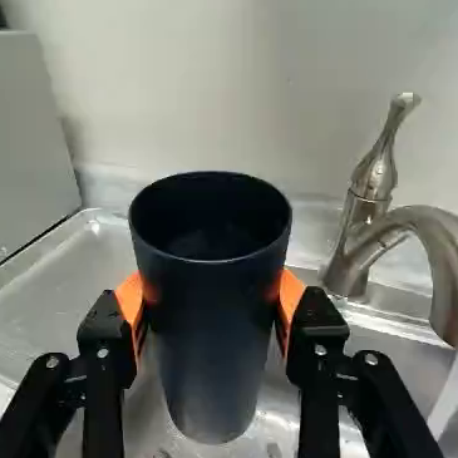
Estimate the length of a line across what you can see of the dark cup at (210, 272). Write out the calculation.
Physical size ≈ 16.5 cm
Endpoints: (210, 172), (210, 442)
Size in the image = 442 - 172 = 270 px
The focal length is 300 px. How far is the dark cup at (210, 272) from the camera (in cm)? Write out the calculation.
Distance = focal length × physical size / size in the image = 300 × 16.5 / 270 = 18.3 cm
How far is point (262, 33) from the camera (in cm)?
39.7
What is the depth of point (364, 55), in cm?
37.1
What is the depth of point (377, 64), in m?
0.37
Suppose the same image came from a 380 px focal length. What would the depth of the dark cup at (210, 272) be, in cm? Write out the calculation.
Distance = focal length × physical size / size in the image = 380 × 16.5 / 270 = 23.2 cm
